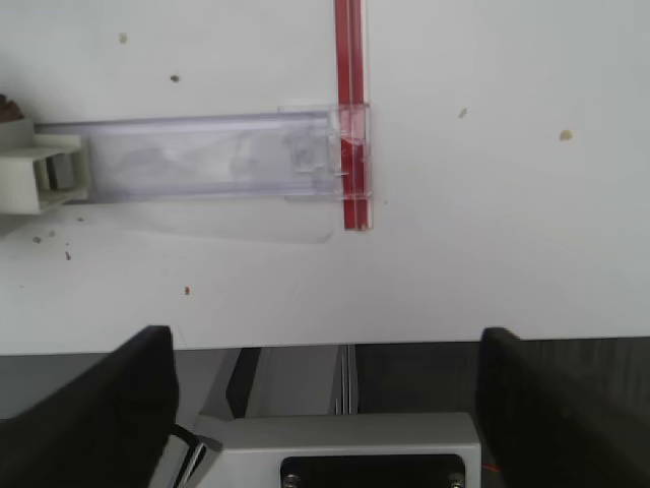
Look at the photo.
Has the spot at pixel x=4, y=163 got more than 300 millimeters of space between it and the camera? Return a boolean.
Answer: false
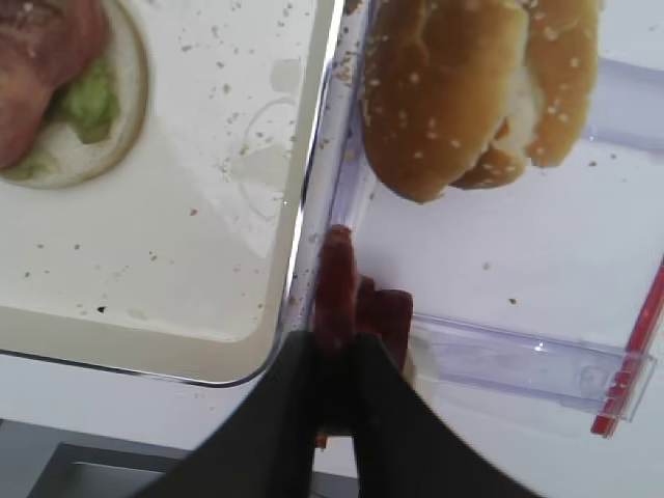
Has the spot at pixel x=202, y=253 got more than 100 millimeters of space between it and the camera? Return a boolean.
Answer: true
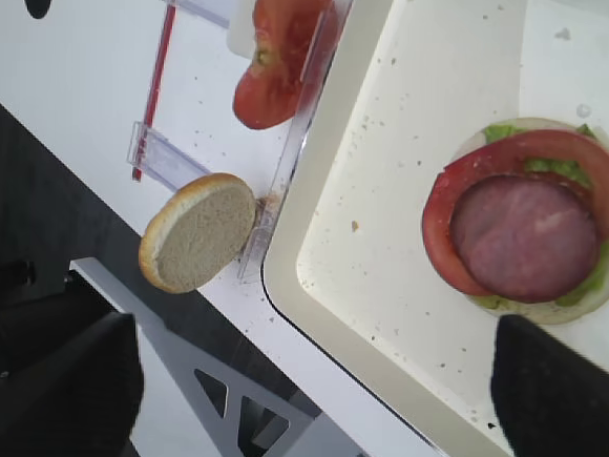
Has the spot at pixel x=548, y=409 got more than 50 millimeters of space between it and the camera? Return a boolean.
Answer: true
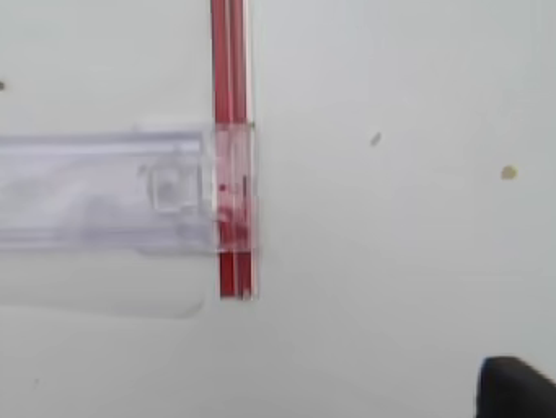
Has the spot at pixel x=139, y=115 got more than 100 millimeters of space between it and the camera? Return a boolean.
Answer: true
